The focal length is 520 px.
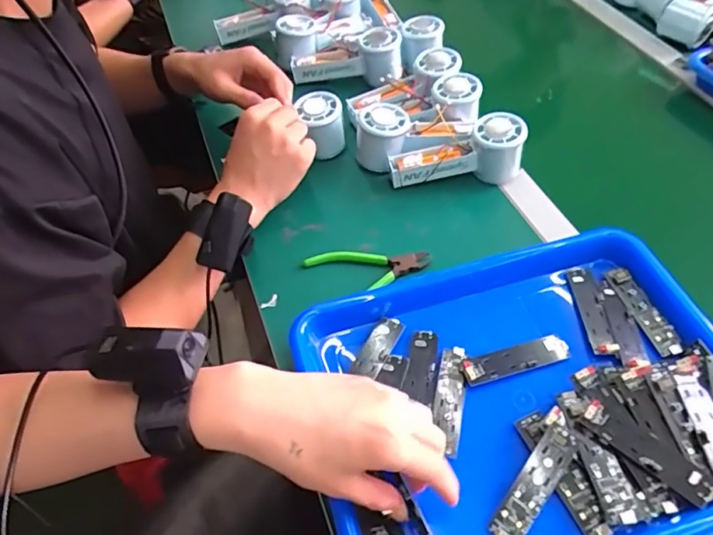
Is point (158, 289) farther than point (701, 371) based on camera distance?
Yes

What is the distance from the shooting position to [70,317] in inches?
16.50

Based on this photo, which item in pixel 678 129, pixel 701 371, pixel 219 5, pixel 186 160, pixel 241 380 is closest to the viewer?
pixel 241 380

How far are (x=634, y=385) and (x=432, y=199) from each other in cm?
27.4

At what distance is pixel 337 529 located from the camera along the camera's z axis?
335mm

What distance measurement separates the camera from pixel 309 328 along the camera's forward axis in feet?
1.488

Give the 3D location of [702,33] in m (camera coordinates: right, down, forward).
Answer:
(0.522, -0.353, 0.786)

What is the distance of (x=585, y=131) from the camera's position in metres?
1.755

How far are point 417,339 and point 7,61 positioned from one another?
1.247ft

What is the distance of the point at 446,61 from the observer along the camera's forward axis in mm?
648

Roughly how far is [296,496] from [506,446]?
8.09 inches

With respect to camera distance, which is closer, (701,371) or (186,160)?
(701,371)

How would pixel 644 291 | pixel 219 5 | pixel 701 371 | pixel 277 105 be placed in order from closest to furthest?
pixel 701 371, pixel 644 291, pixel 277 105, pixel 219 5

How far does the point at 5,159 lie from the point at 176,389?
7.71 inches

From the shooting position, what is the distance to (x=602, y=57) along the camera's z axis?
147.7cm

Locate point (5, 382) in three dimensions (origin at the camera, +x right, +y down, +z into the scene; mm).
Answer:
(-238, 78, 356)

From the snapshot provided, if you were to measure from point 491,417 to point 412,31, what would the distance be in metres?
0.536

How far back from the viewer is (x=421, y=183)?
595 mm

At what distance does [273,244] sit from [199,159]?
0.378 m

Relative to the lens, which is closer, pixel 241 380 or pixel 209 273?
pixel 241 380

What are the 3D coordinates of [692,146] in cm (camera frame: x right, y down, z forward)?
(109.8, -39.6, 170.3)

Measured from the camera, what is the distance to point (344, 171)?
24.85 inches

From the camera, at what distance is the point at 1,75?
36.8cm
